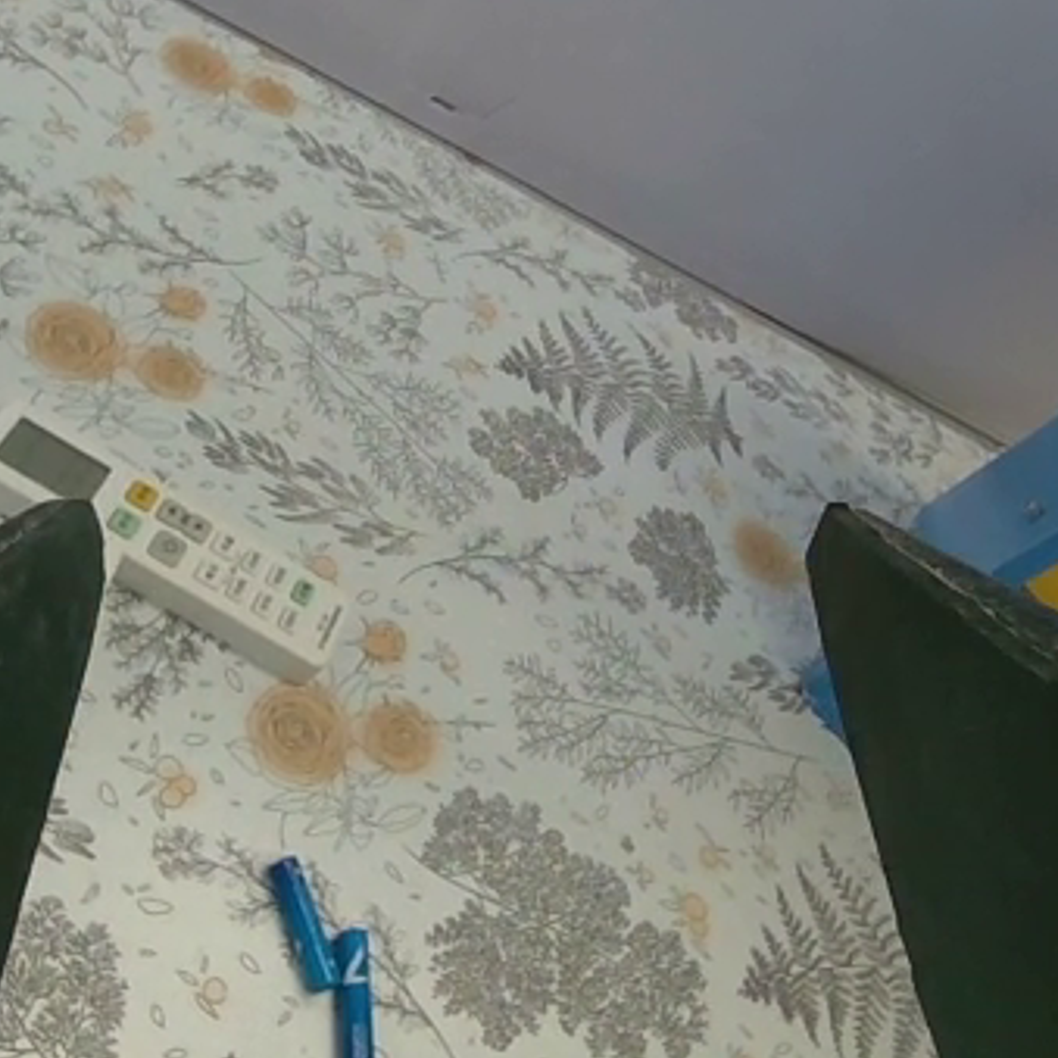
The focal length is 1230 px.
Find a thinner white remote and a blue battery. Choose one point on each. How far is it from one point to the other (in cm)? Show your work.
Thinner white remote: pixel (176, 550), depth ≈ 44.2 cm
Blue battery: pixel (288, 884), depth ≈ 40.6 cm
Gap in the image plane ≈ 11.6 cm
Depth gap = 44.2 - 40.6 = 3.6 cm
Total distance = √(gap in the image plane² + depth gap²) = √(11.6² + 3.6²) = 12.1 cm
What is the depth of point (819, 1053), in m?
0.478
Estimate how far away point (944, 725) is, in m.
0.110
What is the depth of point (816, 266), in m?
0.766
